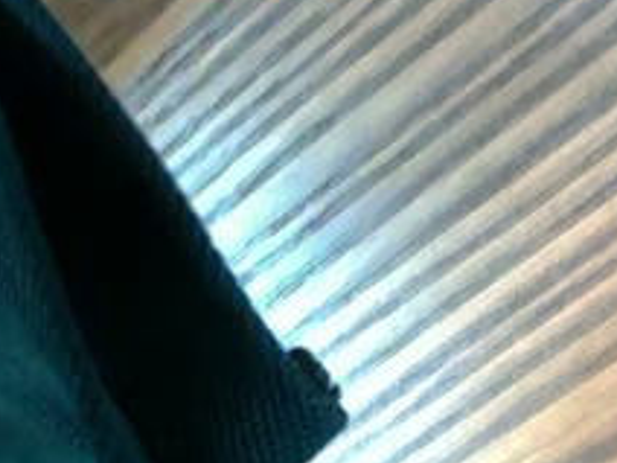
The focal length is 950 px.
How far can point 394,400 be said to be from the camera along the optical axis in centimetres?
18.2

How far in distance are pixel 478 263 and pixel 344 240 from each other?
0.078ft

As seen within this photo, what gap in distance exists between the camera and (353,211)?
0.511 feet

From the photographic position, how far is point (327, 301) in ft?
0.546

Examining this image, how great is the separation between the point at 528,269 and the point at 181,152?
63 mm

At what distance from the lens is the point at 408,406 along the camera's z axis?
18.3 centimetres

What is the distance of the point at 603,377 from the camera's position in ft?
0.601

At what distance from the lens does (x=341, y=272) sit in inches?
6.41

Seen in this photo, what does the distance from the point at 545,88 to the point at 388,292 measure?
0.145 ft

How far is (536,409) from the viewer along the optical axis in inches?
7.35

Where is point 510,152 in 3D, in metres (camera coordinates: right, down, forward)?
(0.031, -0.013, 0.152)

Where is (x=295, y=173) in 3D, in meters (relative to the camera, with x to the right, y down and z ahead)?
(-0.002, -0.009, 0.150)

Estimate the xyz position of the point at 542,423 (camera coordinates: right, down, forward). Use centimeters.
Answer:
(4.4, 3.6, 18.9)

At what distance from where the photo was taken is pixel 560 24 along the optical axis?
0.457 ft

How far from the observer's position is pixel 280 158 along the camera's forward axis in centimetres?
14.9

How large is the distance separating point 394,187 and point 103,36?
0.171ft
